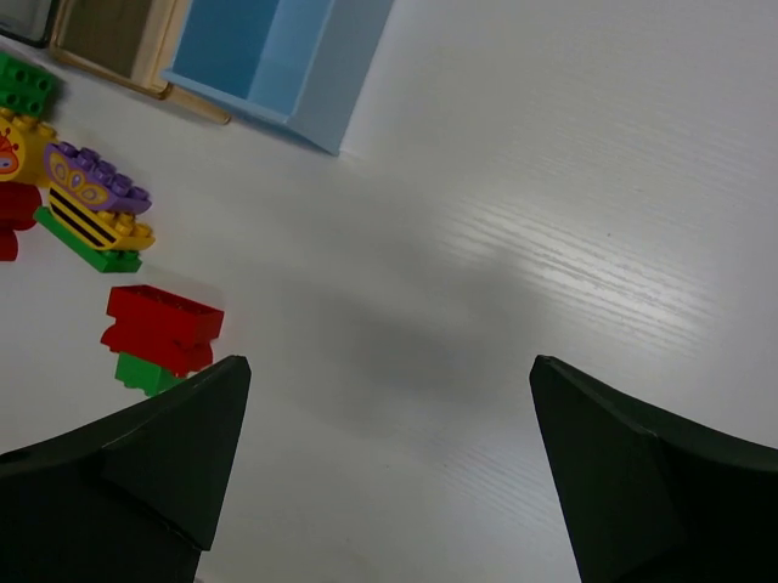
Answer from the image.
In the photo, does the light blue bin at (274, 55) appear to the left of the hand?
yes
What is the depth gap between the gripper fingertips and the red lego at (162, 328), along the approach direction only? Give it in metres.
0.10 m
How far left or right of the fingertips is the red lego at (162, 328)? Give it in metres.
left by 0.14 m
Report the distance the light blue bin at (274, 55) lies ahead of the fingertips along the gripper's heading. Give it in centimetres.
23 cm
